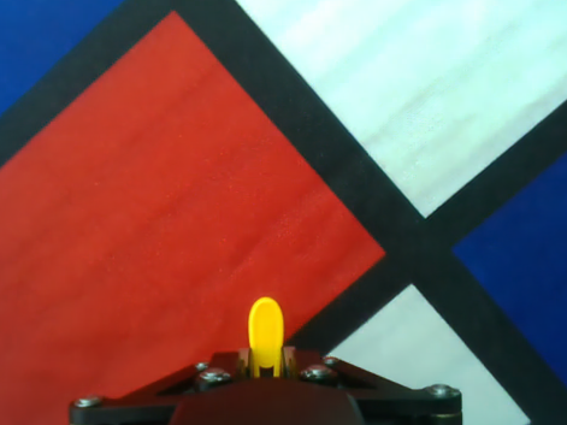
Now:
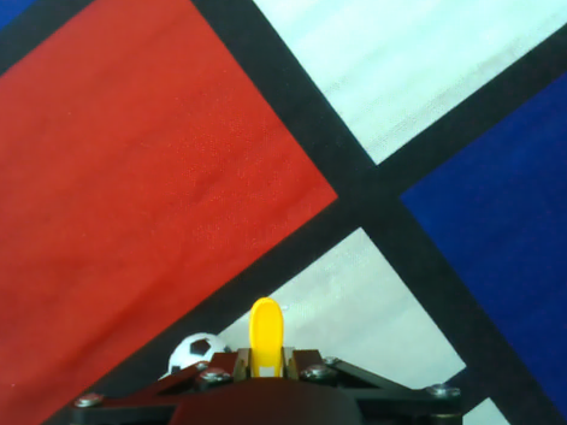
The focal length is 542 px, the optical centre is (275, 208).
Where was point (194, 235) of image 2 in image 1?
[236, 302]
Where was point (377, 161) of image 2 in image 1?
[425, 214]
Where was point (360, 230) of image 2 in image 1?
[411, 287]
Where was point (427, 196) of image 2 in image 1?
[480, 247]
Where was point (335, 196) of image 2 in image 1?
[382, 253]
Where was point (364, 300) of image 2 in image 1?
[419, 360]
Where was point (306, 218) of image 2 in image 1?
[353, 277]
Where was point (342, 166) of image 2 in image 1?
[388, 221]
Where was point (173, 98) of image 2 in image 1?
[205, 160]
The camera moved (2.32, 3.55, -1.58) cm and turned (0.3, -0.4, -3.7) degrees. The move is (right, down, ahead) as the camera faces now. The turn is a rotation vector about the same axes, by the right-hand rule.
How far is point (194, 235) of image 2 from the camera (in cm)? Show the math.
In image 1: (236, 302)
Lens distortion: small
Corrected for the turn = (236, 302) rotated by (-0.3, 0.4, 3.7) degrees = (234, 302)
Shift in y = 302 - 235 = 67 px
Pixels from centre = 302 - 208 = 94 px
Depth = (focal length * move down - pixels from centre * move ahead) / shift = (542 * 3.55 - 94 * (-1.58)) / 67 = (1924.1 - (-148.52)) / 67 = 2072.62 / 67 = 30.9 cm
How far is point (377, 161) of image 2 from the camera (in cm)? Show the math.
In image 1: (425, 214)
Lens distortion: small
Corrected for the turn = (425, 214) rotated by (-0.3, 0.4, 3.7) degrees = (428, 227)
Shift in y = 227 - 161 = 66 px
Pixels from centre = 227 - 208 = 19 px
Depth = (focal length * move down - pixels from centre * move ahead) / shift = (542 * 3.55 - 19 * (-1.58)) / 66 = (1924.1 - (-30.02)) / 66 = 1954.12 / 66 = 29.6 cm
